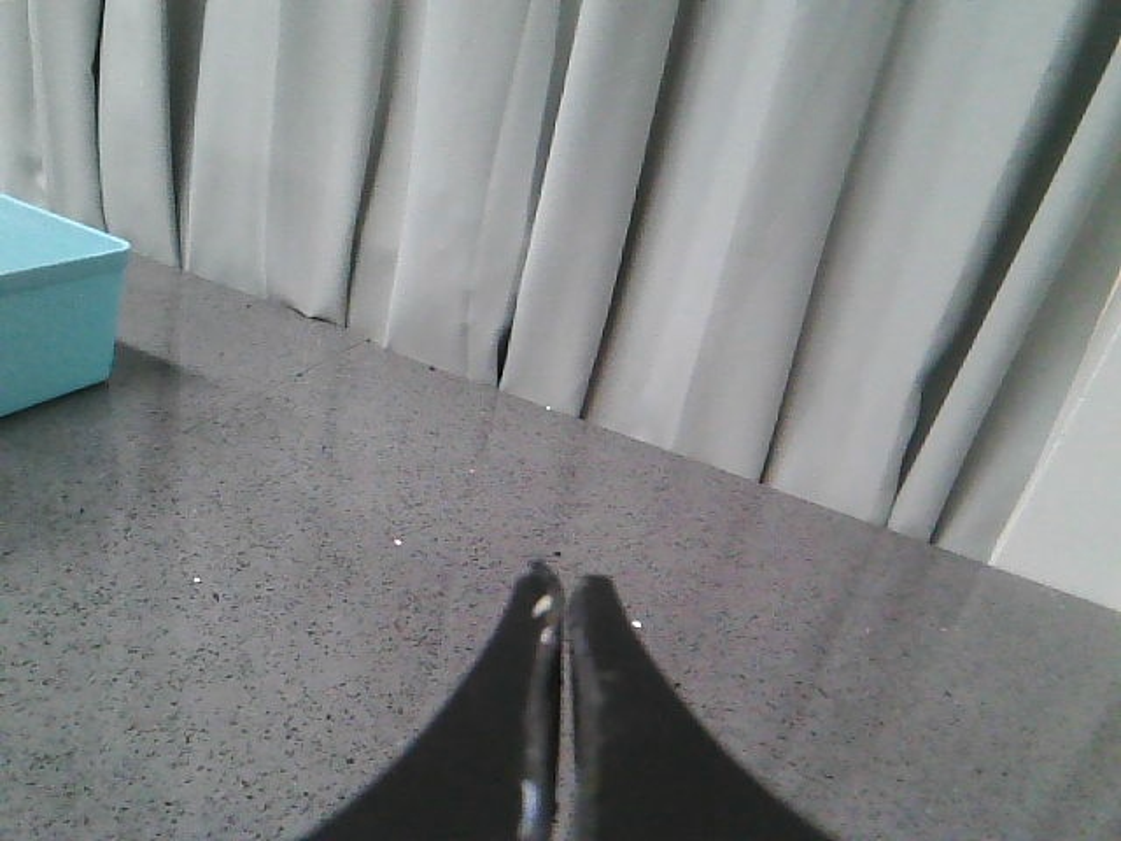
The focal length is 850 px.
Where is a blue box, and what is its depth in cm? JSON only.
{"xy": [60, 267], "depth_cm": 54.1}
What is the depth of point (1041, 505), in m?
0.668
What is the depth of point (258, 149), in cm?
76.5
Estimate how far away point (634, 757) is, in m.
0.072
